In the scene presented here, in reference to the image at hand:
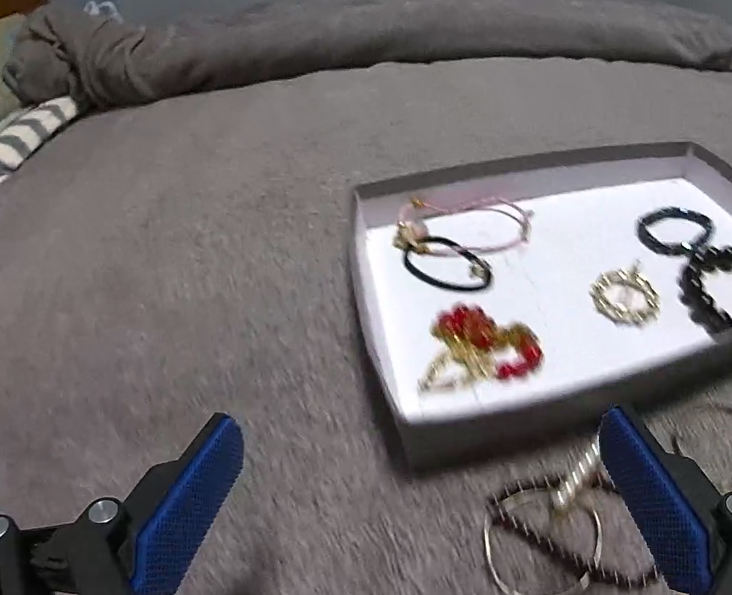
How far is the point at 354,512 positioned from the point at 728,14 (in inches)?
94.11

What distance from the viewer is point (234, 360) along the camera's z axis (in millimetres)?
229

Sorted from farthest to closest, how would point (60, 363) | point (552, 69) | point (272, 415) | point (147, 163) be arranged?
point (552, 69) > point (147, 163) > point (60, 363) > point (272, 415)

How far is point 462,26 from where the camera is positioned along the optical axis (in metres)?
0.653

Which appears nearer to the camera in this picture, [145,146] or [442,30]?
[145,146]

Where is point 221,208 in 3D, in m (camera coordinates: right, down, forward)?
(-0.125, -0.075, 0.363)

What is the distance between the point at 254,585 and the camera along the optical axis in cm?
13.7

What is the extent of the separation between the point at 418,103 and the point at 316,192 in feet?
0.793

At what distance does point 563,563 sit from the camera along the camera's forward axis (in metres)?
0.127

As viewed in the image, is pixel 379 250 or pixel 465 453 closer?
pixel 465 453

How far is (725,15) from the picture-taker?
1237 millimetres

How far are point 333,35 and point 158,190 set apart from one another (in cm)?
44.3

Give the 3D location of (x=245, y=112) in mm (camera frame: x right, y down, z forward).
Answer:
(-176, -257, 574)

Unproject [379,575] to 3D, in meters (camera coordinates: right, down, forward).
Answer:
(0.002, 0.100, 0.138)

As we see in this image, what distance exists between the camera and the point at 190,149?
0.496 m

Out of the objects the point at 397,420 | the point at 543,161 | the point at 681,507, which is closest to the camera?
the point at 681,507

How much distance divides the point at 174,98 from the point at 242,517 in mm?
792

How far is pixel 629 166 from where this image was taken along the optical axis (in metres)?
0.295

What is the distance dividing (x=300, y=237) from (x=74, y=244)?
24.3cm

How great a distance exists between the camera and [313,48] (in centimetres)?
67.1

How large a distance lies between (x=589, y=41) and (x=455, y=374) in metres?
0.758

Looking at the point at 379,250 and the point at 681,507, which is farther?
the point at 379,250

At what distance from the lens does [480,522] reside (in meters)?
0.148
